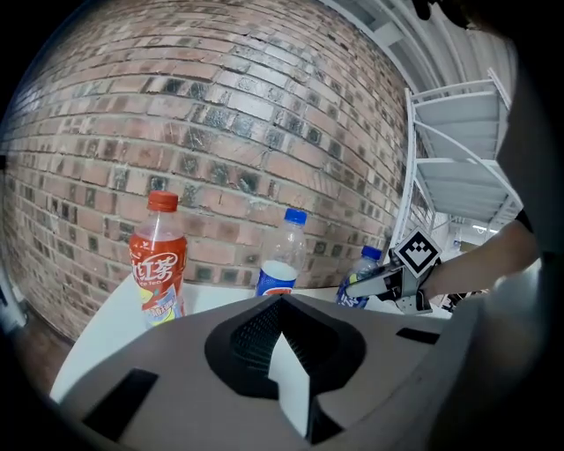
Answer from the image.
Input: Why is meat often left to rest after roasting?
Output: Resting lets the juices settle, so less of them run out when the meat is cut.
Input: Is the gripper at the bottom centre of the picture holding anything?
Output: No, the gripper at the bottom centre does not appear to be holding anything.
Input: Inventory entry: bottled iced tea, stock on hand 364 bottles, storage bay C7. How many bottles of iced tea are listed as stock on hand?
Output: 364 bottles
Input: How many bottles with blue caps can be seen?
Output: Two bottles
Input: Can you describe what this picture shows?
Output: A wide-angle view shows plastic bottles standing on a white surface in front of a brick wall, with gripper parts in the foreground and white metal shelving on the right.
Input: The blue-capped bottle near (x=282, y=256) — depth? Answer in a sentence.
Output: Its depth is about 7.0 inches.
